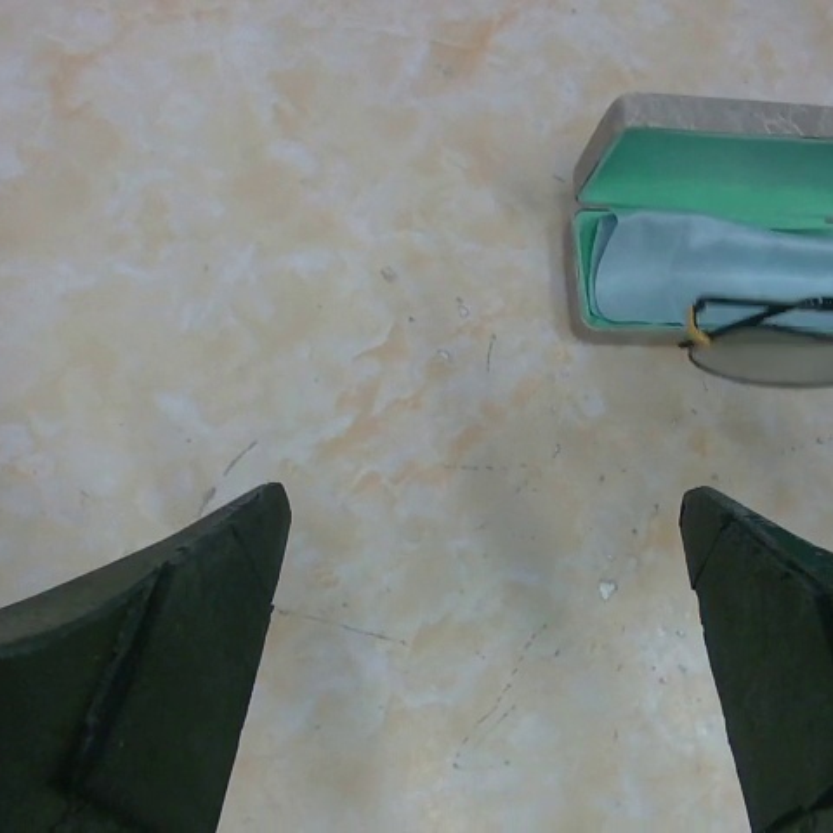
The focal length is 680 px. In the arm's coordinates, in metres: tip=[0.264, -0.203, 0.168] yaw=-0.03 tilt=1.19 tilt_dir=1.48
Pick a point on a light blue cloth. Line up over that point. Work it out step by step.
Light blue cloth: pixel (655, 259)
Where the gripper would land: (433, 569)
Gap right in the image ≈ 0.104 m
Gap up in the image ≈ 0.149 m
Image right, in the arm's axes = (cos(yaw), sin(yaw)) = (cos(-0.03), sin(-0.03)) = (1.000, -0.030)
Image up, in the arm's axes = (-sin(yaw), cos(yaw)) = (0.030, 1.000)
Move = gap right · image right + gap up · image up = 0.104 · (1.000, -0.030) + 0.149 · (0.030, 1.000) = (0.108, 0.146) m
Goal = tip + move = (0.264, -0.203) + (0.108, 0.146) = (0.372, -0.057) m
Length of the move = √(0.108² + 0.146²) = 0.182 m
Lined up before moving (within 0.02 m)? 0.182 ≥ 0.02, so no
